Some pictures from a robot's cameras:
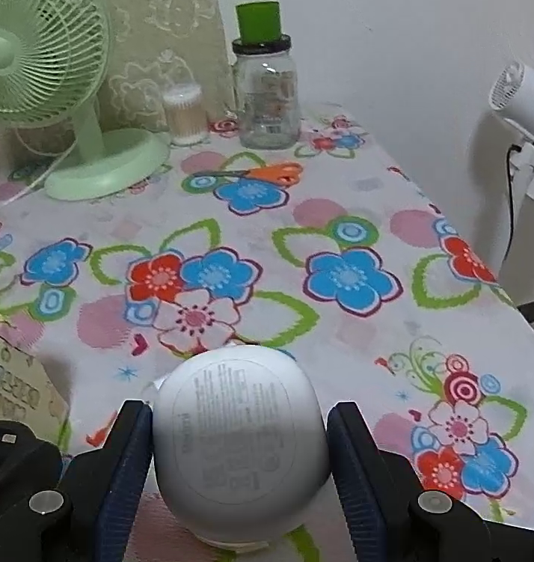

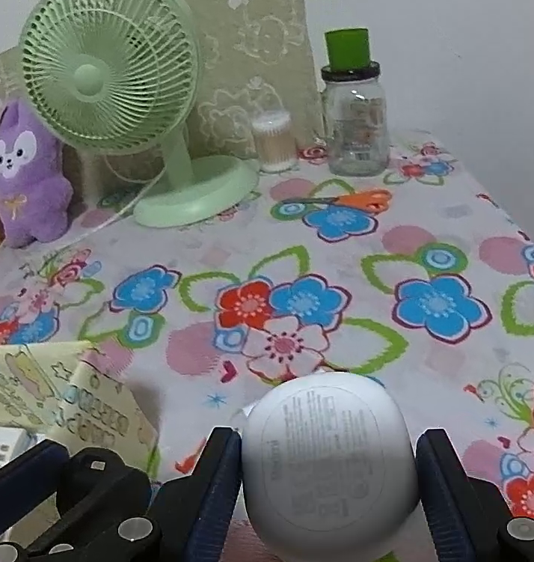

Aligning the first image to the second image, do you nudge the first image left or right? right
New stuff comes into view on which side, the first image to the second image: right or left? left
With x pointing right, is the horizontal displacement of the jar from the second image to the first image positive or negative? negative
